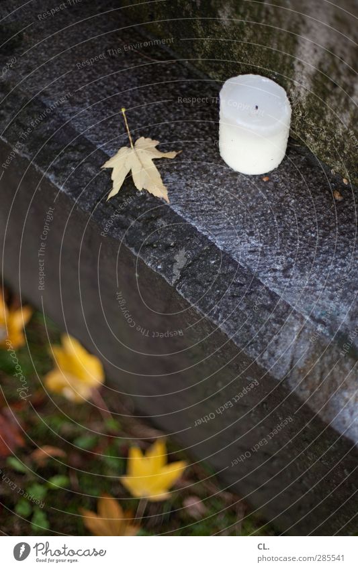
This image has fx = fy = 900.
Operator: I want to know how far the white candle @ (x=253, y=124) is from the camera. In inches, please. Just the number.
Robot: 32.0
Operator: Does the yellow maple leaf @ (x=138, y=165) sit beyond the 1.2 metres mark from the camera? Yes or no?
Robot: No
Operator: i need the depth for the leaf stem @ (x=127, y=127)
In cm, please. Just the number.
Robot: 89.5
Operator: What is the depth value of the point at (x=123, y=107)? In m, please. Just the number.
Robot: 0.914
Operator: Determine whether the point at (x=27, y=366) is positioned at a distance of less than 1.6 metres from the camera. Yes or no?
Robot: Yes
